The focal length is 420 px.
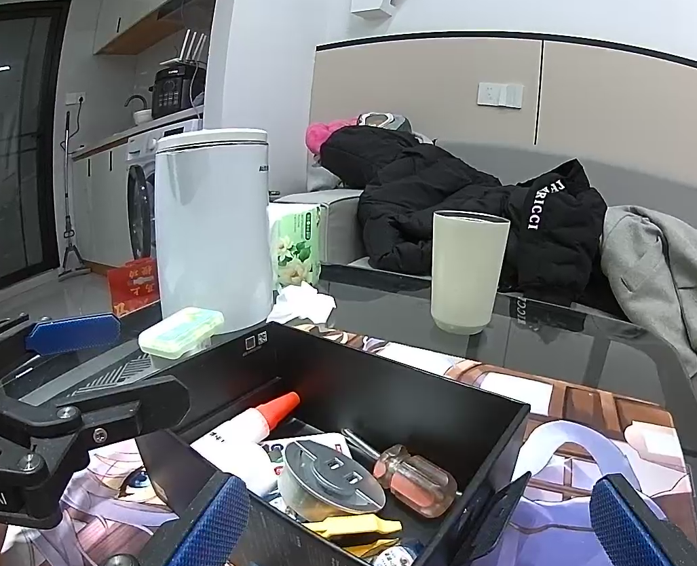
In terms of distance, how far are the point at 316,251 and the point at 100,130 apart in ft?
9.349

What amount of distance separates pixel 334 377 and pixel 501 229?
0.254 metres

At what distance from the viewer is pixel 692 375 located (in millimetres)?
588

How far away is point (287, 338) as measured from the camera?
0.878 feet

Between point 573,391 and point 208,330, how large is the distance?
1.114 feet

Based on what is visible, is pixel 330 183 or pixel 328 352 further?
pixel 330 183

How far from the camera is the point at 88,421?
0.107 m

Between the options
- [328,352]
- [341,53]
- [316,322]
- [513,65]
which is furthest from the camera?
[341,53]

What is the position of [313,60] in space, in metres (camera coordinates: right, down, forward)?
(-0.207, -1.067, 1.789)

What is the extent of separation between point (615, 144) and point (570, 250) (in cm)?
76.9

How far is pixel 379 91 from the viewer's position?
5.409 feet

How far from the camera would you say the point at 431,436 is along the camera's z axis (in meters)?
0.212

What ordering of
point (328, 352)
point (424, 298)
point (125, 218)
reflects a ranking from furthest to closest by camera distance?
point (125, 218) > point (424, 298) > point (328, 352)

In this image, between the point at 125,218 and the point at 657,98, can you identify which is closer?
the point at 657,98

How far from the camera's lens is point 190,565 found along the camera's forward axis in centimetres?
6.9

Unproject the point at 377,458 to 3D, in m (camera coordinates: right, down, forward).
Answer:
(0.015, 0.099, 0.222)

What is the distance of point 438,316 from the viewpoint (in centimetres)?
45.7

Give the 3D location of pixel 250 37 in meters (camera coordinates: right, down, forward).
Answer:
(-0.430, -1.004, 1.450)

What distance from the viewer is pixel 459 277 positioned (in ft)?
1.406

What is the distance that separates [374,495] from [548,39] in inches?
63.51

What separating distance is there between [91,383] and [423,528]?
338 mm

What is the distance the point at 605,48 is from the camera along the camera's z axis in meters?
1.110
